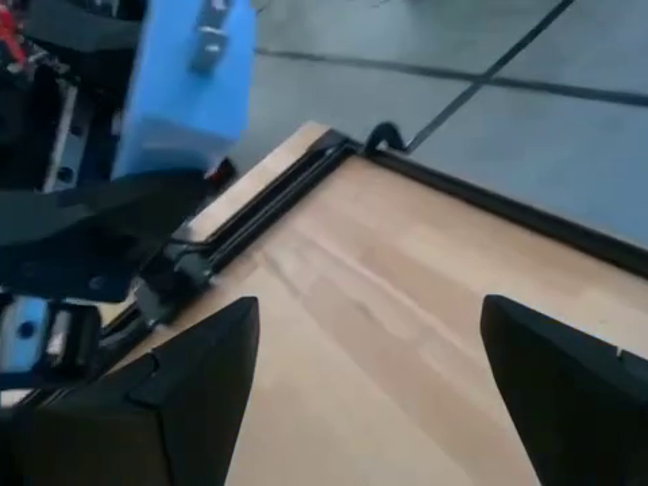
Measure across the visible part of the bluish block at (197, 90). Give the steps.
Real span ≈ 3.0 cm
Edges: (129, 84), (249, 95)
Apparent span = sqrt((249 - 129)^2 + (95 - 84)^2) = 121 px
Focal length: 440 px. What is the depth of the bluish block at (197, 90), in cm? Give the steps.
Depth = focal length * real span / apparent span = 440 * 3.0 / 121 = 10.9 cm
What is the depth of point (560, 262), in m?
0.452
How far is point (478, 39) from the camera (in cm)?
254.8
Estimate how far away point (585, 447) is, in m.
0.070
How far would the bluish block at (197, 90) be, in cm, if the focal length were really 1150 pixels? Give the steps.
Depth = focal length * real span / apparent span = 1150 * 3.0 / 121 = 28.5 cm
